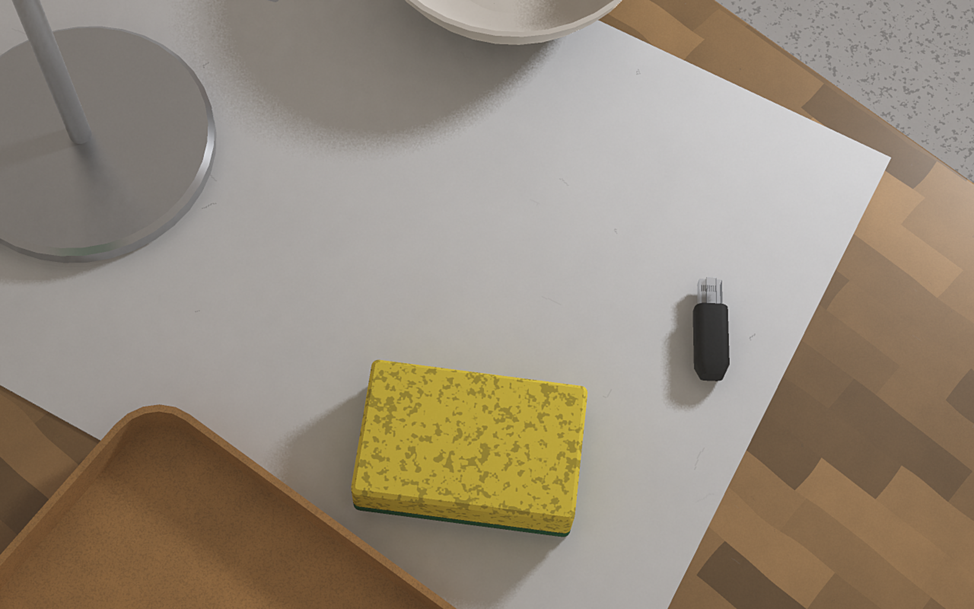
What distance is the sponge @ (470, 448) from the camera at?
72.1cm

Tell me how far into the scene the plug @ (711, 331) sits, measured from the camera.
76.5cm

In the actual world, the plug @ (711, 331) is how far from the spot at (135, 603)?
30.6cm

Can you estimate how far the spot at (383, 94) is from the sponge @ (470, 448)?
21.8cm

Which is the more faraway one, the spot at (135, 603) or the spot at (689, 77)?
the spot at (689, 77)

